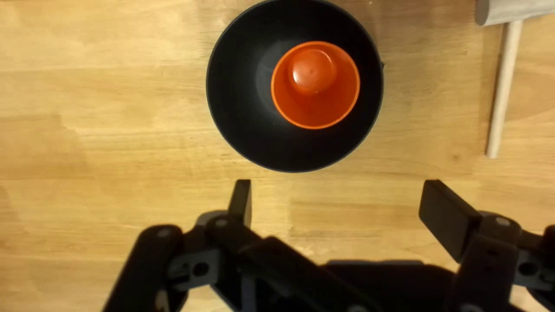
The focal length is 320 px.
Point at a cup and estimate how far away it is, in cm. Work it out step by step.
Position in the image: (315, 106)
Edge pixels: (282, 114), (349, 55)
Size in pixels = √((349 − 282)² + (114 − 55)²) = 89 px
True size ≈ 9.0 cm
Depth = focal length × true size / size in pixels = 320 × 9.0 / 89 = 32.4 cm
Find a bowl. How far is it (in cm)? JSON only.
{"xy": [240, 100], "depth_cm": 36.8}
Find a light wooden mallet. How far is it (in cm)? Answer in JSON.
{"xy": [505, 87], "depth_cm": 34.9}
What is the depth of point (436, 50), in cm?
35.0
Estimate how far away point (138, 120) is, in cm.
42.6
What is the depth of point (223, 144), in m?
0.43
